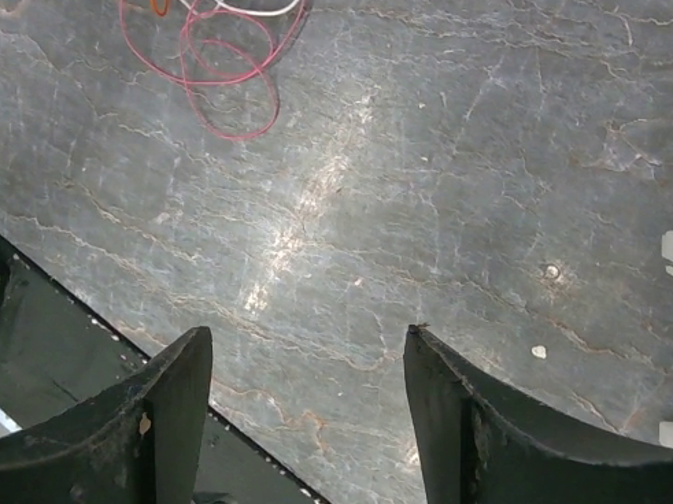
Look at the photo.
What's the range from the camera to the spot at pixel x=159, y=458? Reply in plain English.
The camera sees the spot at pixel x=159, y=458 at a depth of 0.094m.

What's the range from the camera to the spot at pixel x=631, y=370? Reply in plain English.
The camera sees the spot at pixel x=631, y=370 at a depth of 0.258m.

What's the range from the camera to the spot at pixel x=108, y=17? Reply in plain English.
The camera sees the spot at pixel x=108, y=17 at a depth of 0.315m.

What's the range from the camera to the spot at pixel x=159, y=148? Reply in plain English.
The camera sees the spot at pixel x=159, y=148 at a depth of 0.317m.

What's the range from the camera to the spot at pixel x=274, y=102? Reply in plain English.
The camera sees the spot at pixel x=274, y=102 at a depth of 0.292m.

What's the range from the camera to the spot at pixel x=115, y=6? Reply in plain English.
The camera sees the spot at pixel x=115, y=6 at a depth of 0.312m.

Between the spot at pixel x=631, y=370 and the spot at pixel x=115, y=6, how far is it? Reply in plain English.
The vector from the spot at pixel x=115, y=6 to the spot at pixel x=631, y=370 has a length of 0.341m.

